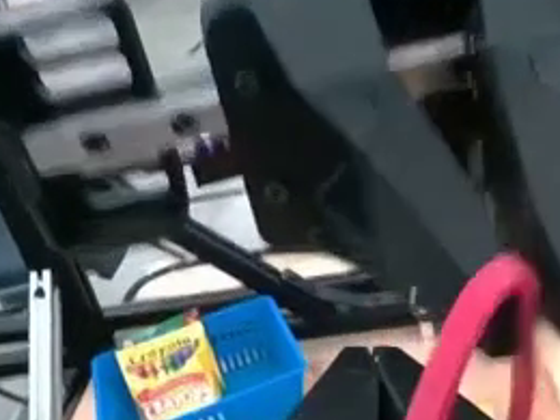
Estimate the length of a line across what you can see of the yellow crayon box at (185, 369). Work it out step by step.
Real span ≈ 6.7 cm
Endpoints: (130, 390), (215, 358)
Span in the image = √((215 - 130)² + (390 - 358)²) = 91 px
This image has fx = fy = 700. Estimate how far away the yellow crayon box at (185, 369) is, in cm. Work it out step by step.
Distance from the camera = focal length · real span / span in the image = 700 · 6.7 / 91 = 51.5 cm
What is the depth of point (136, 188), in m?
0.17
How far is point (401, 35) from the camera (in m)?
0.14
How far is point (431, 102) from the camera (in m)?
0.15
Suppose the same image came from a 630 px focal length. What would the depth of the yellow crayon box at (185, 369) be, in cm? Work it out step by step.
Distance from the camera = focal length · real span / span in the image = 630 · 6.7 / 91 = 46.4 cm
